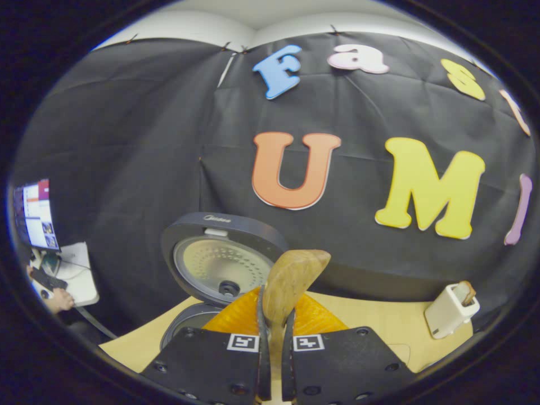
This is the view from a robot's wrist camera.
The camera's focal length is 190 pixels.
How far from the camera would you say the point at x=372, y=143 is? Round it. I'd estimate 48 centimetres.
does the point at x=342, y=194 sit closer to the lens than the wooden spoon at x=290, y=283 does no
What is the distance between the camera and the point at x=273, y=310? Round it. About 9 centimetres from the camera.
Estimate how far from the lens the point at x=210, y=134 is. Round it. Somewhere near 78 centimetres.
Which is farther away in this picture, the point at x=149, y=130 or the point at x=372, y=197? The point at x=149, y=130 sits farther back.
